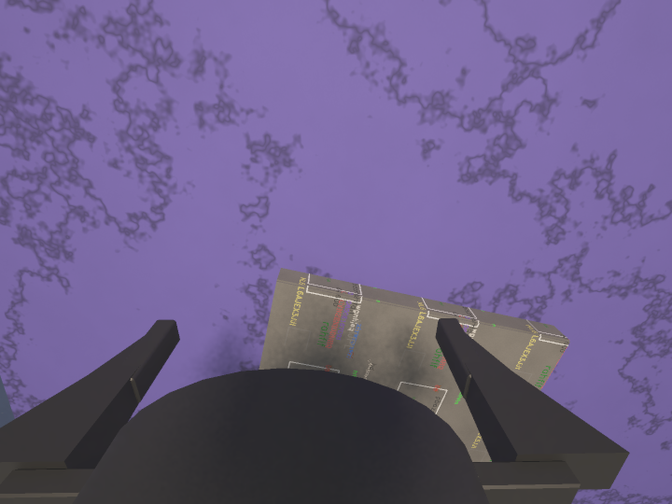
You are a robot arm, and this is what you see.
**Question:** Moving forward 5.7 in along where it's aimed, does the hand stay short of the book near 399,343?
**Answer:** no

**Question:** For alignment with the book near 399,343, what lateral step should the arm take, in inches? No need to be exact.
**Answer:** 2 in to the right or so.

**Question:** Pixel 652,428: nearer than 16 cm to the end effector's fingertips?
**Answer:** no

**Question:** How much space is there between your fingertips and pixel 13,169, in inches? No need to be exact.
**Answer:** Something like 8 in.

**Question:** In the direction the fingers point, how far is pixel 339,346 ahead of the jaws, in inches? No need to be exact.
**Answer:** That'd be 3 in.

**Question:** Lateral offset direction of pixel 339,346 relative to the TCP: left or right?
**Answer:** Right, that's it.

